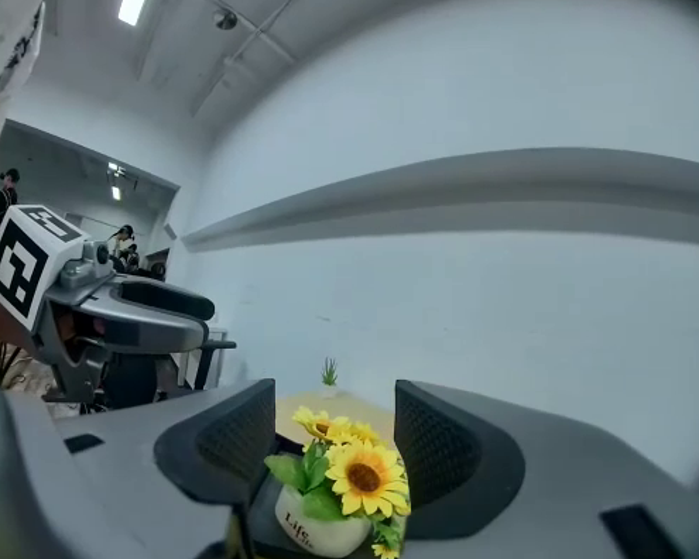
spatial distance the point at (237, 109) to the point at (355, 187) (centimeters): 268.0
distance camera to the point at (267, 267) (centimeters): 115.8
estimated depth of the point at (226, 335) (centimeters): 129.1
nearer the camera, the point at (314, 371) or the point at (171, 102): point at (314, 371)
